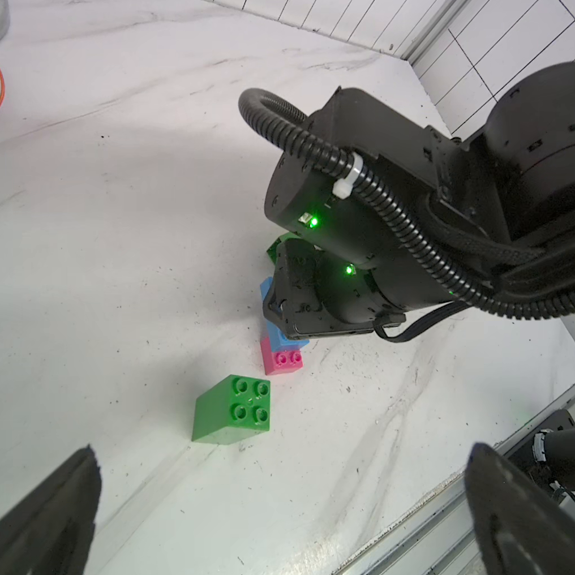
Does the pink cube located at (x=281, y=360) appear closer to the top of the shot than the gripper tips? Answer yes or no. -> yes
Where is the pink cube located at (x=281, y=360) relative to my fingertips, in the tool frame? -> right 0.5 inches, down 6.2 inches, forward 8.1 inches
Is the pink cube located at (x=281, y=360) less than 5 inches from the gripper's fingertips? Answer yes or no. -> no
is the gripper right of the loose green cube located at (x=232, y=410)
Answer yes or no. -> yes
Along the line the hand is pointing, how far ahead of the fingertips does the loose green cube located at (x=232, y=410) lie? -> 4.6 inches
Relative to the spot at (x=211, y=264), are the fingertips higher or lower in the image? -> lower
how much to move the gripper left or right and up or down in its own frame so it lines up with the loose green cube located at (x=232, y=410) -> left 0.9 inches, down 4.6 inches
